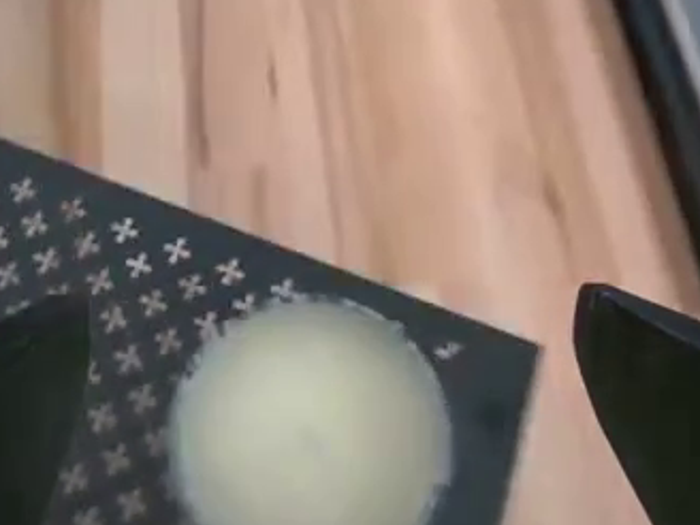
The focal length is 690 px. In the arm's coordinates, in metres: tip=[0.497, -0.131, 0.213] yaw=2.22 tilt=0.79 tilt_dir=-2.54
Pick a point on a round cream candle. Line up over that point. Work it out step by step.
Round cream candle: pixel (312, 430)
Where the gripper would land: (312, 371)
Offset right in the image ≈ 0.000 m
Offset up in the image ≈ -0.011 m
Image right, in the arm's axes = (cos(yaw), sin(yaw)) = (cos(2.22), sin(2.22)) = (-0.605, 0.797)
Image up, in the arm's axes = (-sin(yaw), cos(yaw)) = (-0.797, -0.605)
Move = offset right × image right + offset up × image up = 0.000 × (-0.605, 0.797) + (-0.011) × (-0.797, -0.605) = (0.009, 0.007) m
Goal = tip + move = (0.497, -0.131) + (0.009, 0.007) = (0.506, -0.124) m
Distance to move = √(0.009² + 0.007²) = 0.011 m
Already lined up (within 0.02 m)? 0.011 < 0.02, so yes
